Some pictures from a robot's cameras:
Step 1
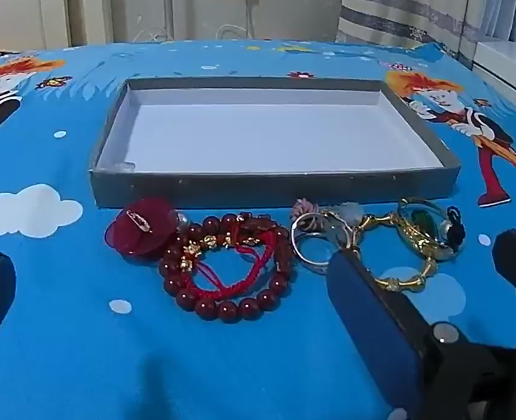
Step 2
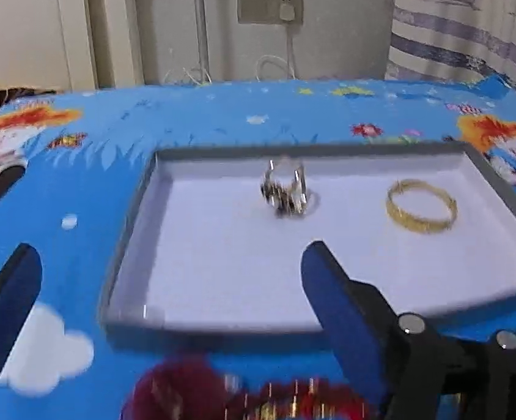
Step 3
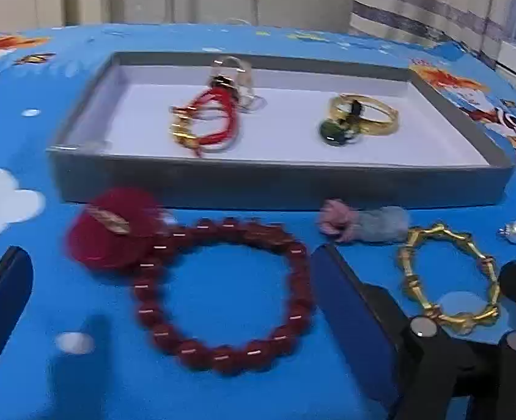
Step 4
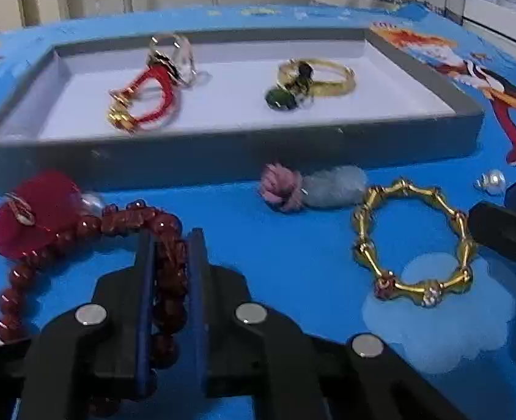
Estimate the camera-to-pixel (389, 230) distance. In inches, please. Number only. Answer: 7
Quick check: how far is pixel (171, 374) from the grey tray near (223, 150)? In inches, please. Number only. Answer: 4
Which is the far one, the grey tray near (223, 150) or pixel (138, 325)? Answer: grey tray near (223, 150)
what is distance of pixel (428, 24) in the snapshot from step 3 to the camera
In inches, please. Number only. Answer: 28
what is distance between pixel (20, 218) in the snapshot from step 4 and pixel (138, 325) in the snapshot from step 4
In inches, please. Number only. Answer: 4
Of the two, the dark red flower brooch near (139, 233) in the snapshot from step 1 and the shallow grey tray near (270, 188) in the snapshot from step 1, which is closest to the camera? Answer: dark red flower brooch
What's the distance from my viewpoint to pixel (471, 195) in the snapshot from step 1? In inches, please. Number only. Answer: 12
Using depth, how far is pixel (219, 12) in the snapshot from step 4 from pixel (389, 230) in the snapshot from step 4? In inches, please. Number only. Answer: 17
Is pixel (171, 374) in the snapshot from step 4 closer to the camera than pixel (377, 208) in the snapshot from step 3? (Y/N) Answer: Y
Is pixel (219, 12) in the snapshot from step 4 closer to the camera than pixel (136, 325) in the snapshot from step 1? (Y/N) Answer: N
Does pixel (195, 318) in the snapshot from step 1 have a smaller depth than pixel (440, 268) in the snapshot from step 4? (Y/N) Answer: N
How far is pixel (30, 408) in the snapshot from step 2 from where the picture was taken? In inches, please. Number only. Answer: 6
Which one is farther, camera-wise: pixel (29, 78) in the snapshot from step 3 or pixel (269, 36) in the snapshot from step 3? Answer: pixel (269, 36) in the snapshot from step 3
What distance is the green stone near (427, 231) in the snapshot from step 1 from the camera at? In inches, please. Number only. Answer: 10
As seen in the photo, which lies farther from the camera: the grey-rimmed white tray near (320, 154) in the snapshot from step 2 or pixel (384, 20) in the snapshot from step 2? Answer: pixel (384, 20) in the snapshot from step 2
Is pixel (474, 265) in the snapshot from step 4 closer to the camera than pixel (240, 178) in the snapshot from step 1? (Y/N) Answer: Y
